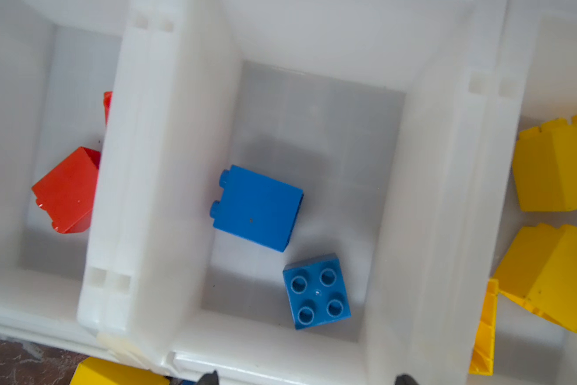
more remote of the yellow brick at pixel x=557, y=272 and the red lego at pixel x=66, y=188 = the red lego
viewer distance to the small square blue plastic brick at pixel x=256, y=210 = 0.149 m
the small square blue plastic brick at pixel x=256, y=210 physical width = 0.039 m
